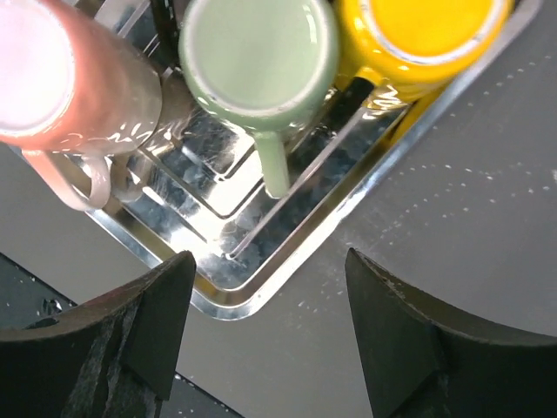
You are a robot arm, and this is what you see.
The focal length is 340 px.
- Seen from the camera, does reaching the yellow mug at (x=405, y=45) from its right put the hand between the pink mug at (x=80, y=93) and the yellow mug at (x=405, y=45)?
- no
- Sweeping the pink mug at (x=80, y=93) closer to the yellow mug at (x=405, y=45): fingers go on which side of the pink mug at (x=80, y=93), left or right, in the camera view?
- left
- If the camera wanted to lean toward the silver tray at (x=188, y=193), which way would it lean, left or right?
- left
